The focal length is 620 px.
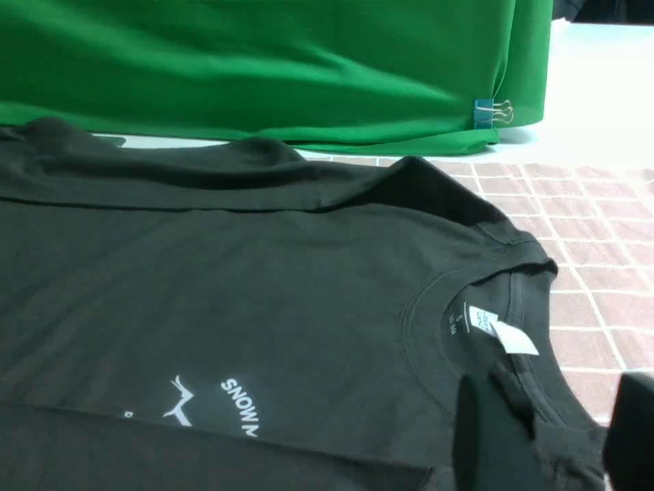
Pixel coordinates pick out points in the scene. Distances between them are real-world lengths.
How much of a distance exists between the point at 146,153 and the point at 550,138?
455mm

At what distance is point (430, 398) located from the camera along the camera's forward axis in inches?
13.31

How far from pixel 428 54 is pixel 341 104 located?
10.7 cm

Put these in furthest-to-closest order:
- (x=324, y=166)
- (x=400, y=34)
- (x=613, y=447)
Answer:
(x=400, y=34), (x=324, y=166), (x=613, y=447)

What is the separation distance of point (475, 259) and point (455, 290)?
4.9 cm

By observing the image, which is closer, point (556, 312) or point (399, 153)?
point (556, 312)

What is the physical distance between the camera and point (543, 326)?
395 millimetres

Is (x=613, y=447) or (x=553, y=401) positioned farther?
(x=553, y=401)

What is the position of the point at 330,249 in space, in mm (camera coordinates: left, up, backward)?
(-2, -3, -470)

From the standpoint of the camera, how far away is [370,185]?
54.6cm

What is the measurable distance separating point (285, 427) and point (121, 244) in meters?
0.227

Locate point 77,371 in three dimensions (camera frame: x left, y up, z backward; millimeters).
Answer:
(143, -72, -355)

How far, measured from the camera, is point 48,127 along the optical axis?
2.088 ft

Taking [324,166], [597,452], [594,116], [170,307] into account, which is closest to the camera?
[597,452]

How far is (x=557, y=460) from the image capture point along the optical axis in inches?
11.86

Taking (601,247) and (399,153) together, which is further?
(399,153)

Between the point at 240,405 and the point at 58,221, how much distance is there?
0.866 feet

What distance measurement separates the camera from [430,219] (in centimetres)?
51.6

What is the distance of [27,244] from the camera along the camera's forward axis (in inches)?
18.66

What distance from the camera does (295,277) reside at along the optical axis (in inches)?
17.24

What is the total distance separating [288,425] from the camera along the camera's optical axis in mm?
322

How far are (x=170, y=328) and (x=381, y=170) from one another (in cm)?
25.1

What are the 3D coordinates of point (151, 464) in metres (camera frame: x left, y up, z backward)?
(0.085, -0.107, -0.301)
